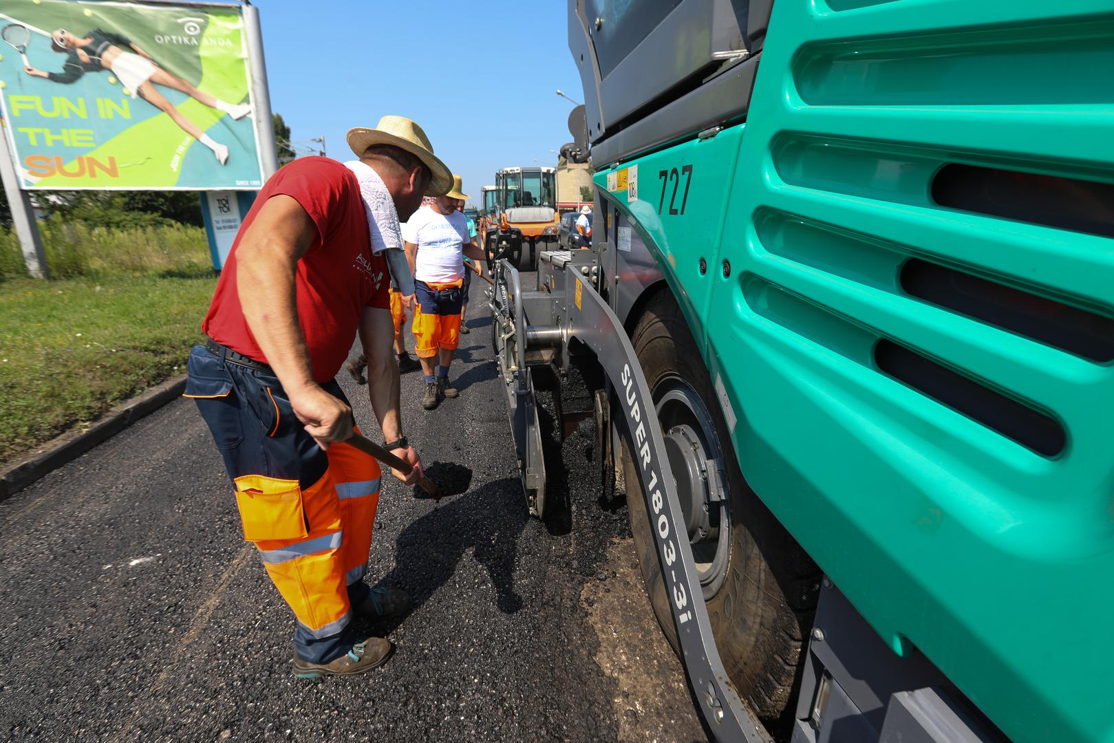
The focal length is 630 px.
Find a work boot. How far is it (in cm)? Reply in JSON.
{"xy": [347, 660], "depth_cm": 184.5}
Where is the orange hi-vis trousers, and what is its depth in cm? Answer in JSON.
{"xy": [292, 497], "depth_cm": 162.7}
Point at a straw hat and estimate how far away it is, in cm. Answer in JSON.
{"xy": [404, 142], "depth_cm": 185.7}
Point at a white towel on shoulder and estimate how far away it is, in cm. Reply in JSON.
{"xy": [383, 224], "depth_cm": 187.4}
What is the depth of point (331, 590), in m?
1.777
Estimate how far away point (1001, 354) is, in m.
0.809
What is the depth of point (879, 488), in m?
0.923
